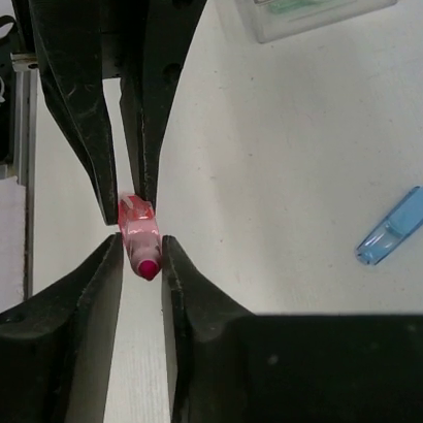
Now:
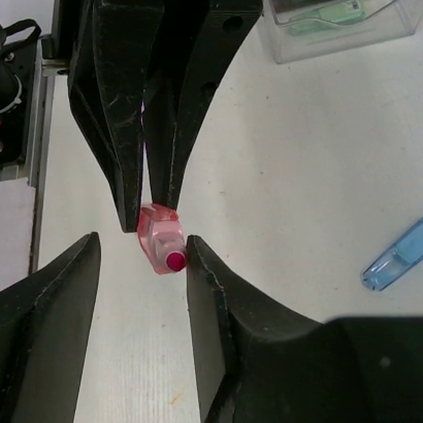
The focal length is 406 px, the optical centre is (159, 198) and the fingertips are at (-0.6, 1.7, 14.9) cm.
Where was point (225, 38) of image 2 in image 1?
[178, 15]
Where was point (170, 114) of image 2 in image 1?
[135, 100]
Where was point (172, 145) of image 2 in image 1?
[142, 133]
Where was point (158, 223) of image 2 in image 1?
[133, 223]
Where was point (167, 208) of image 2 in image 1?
[144, 202]
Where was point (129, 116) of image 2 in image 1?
[92, 105]
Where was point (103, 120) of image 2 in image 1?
[68, 111]
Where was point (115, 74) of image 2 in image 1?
[67, 63]
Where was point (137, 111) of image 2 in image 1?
[100, 100]
